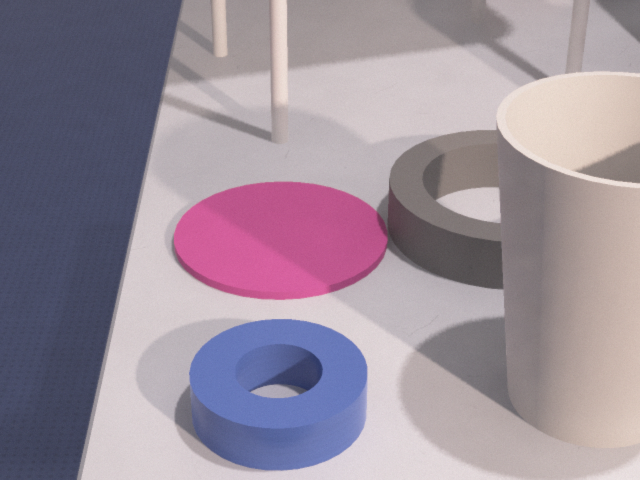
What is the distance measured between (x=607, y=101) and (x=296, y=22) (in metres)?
0.376

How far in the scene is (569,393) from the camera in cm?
42.1

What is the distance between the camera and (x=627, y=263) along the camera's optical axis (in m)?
0.381

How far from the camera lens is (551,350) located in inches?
16.33

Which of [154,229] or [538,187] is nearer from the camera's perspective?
[538,187]

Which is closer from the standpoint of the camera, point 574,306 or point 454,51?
point 574,306

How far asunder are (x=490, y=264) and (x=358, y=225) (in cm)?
7.2

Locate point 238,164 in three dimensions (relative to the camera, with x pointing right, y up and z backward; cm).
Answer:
(-4.1, 3.8, -61.6)

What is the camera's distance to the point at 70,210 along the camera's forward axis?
2.172 meters

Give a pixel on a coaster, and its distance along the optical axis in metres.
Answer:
(280, 240), 0.545 metres

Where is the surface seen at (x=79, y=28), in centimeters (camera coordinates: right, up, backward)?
(-57.8, 50.8, -291.8)

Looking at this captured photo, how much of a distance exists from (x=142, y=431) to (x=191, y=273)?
4.09 inches

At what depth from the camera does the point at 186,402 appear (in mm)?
454

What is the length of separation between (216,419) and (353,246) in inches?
5.67

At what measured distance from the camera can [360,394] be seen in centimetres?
42.8

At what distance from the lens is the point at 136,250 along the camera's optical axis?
1.790 ft

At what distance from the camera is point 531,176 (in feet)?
1.255
